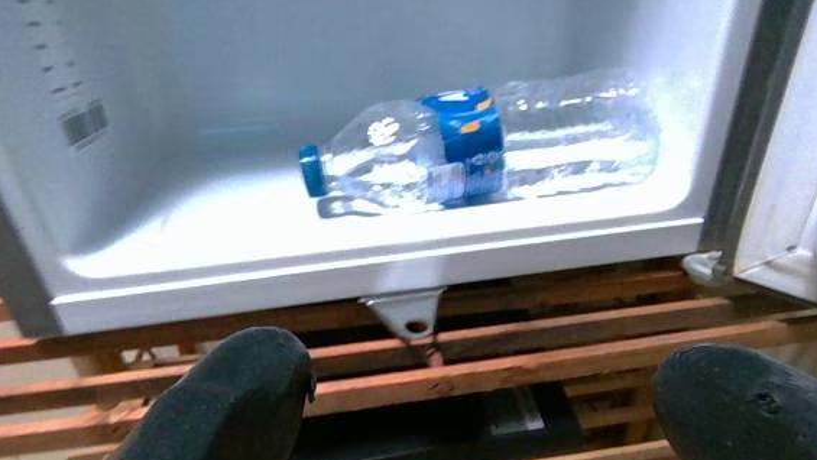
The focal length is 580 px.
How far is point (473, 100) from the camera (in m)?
0.345
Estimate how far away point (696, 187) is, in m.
0.315
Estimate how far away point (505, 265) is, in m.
0.330
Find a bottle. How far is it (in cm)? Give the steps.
Pixel: (522, 139)
Edge pixels: (302, 169), (656, 121)
Apparent size = sqrt((656 - 302)**2 + (169 - 121)**2) = 357 px
Actual size ~ 20.6 cm
Depth = focal length * actual size / apparent size = 580 * 20.6 / 357 = 33.5 cm
